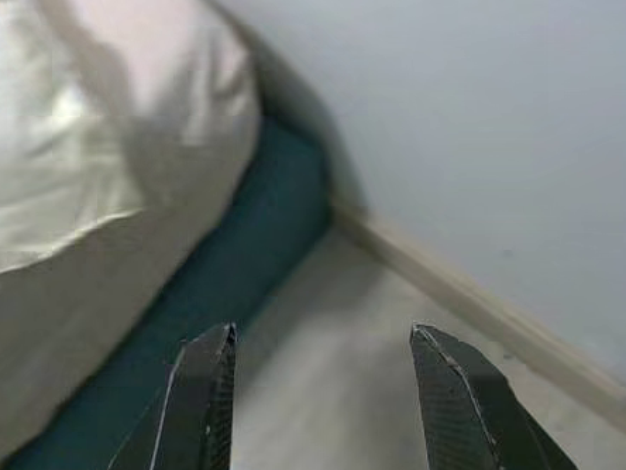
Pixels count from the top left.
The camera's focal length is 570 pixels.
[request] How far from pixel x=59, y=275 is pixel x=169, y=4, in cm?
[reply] approximately 22.0 centimeters
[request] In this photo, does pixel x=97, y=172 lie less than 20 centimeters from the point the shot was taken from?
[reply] no
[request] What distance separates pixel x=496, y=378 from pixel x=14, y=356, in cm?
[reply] approximately 41.3 centimeters
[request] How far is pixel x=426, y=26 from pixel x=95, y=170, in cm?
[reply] approximately 22.7 centimeters
